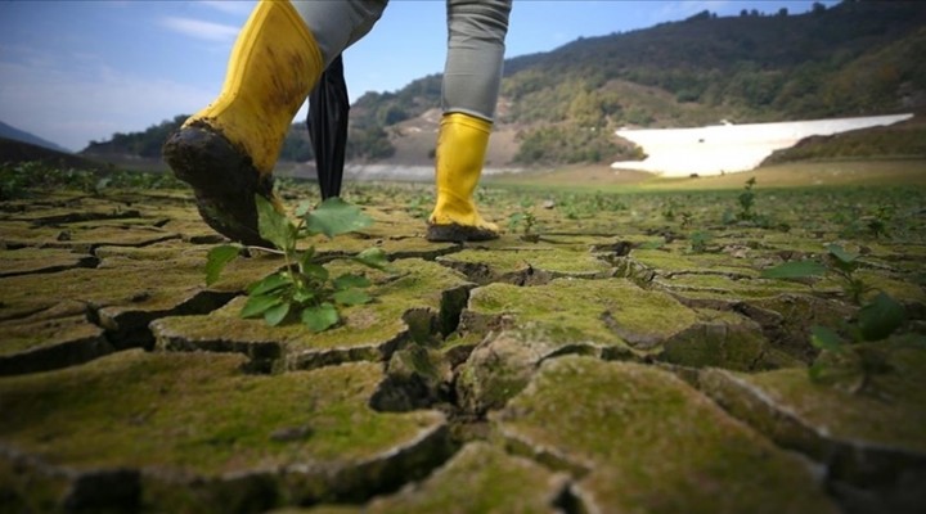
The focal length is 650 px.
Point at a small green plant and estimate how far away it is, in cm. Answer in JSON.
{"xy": [302, 266], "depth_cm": 81.5}
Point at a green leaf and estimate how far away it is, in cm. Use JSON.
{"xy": [336, 217], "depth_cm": 76.8}
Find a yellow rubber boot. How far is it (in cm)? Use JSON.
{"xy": [459, 180], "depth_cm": 136.8}
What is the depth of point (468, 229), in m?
1.43
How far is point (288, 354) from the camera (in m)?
0.71
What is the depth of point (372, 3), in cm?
112.0
